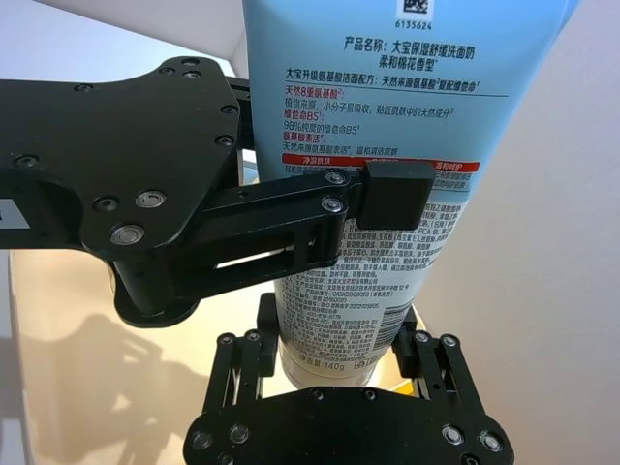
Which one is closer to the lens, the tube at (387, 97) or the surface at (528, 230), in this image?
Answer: The tube at (387, 97)
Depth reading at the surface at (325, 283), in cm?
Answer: 12.1 cm
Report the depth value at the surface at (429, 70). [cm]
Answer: 7.5 cm
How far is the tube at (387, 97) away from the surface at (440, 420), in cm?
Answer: 9.2 cm
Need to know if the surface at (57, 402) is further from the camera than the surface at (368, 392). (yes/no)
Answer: Yes
